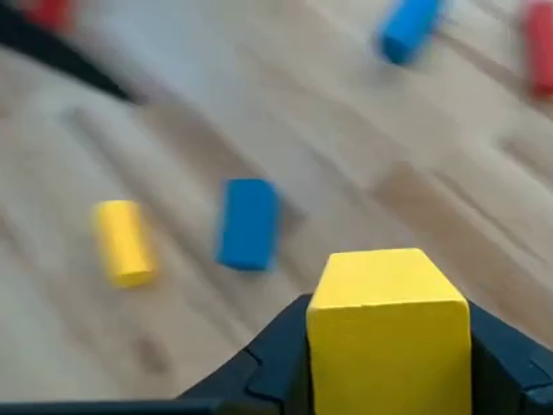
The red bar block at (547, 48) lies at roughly 32 centimetres from the camera.
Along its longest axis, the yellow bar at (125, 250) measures 7 centimetres.
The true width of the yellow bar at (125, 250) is 3 centimetres.
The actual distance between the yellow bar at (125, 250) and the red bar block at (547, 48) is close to 35 centimetres.
